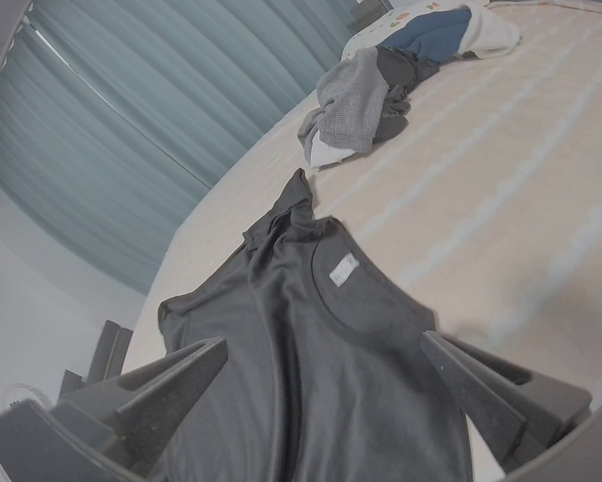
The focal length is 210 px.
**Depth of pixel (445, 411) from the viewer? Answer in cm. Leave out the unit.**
8.9

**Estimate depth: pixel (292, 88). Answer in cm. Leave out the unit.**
122.7

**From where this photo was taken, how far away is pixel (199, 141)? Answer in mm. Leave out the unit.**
1341

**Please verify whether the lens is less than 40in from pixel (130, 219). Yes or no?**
No

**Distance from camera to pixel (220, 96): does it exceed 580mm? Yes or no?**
Yes

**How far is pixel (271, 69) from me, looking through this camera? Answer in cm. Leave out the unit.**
113.3

